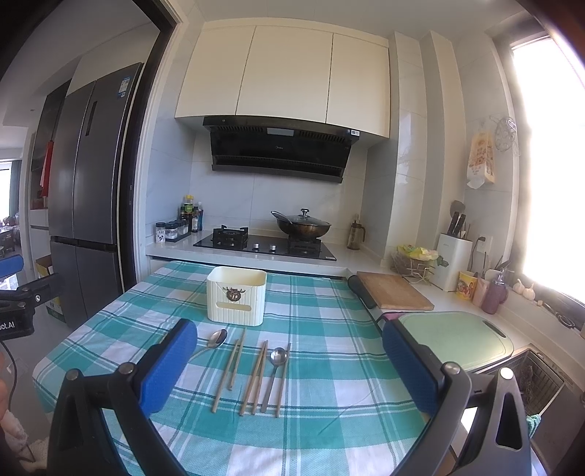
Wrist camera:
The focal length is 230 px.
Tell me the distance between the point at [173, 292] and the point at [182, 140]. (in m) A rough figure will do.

1.04

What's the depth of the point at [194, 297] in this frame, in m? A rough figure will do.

0.71

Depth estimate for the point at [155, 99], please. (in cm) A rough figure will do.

77

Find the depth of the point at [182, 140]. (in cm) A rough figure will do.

121

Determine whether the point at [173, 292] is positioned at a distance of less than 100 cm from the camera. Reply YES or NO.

YES

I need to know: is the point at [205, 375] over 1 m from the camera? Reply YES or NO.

NO

